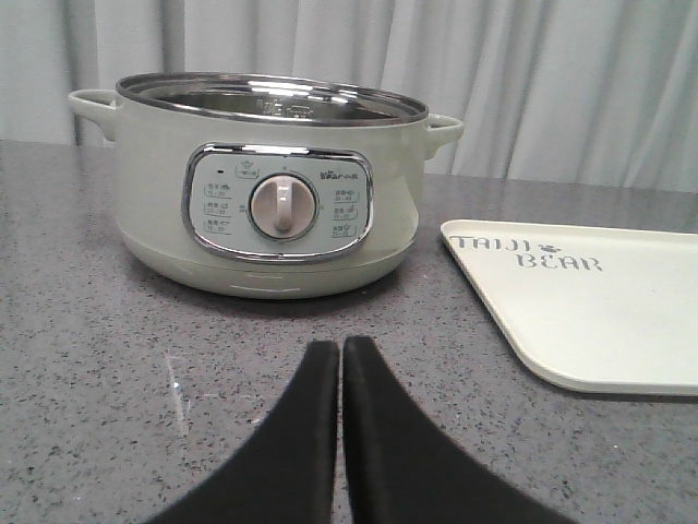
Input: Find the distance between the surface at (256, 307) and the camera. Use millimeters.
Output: approximately 378 mm
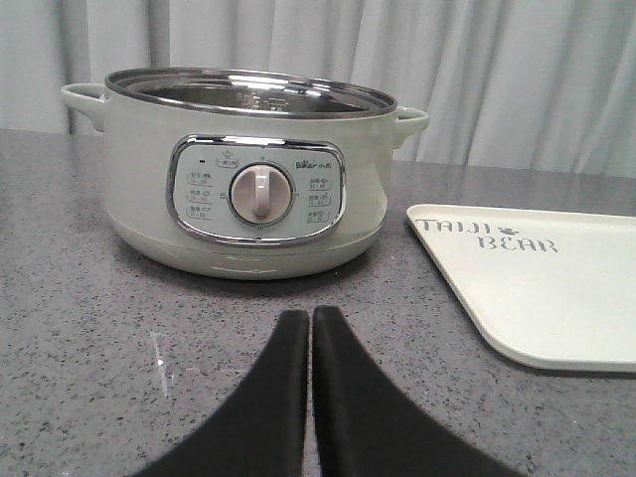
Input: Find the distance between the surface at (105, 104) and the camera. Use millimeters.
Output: approximately 358 mm
